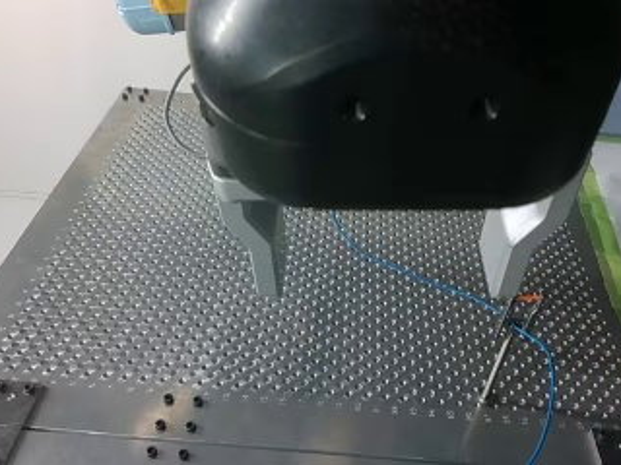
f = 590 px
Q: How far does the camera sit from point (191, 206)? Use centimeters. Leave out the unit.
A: 87.7
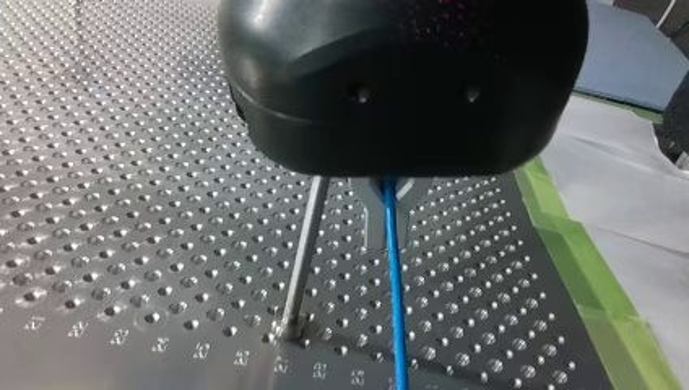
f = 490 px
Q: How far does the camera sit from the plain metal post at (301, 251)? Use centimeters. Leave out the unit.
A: 23.7
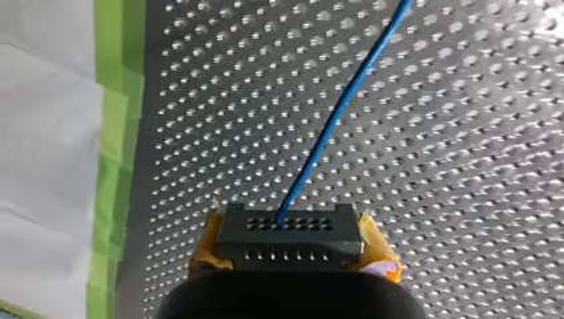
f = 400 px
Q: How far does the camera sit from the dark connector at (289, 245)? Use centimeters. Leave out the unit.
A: 11.6
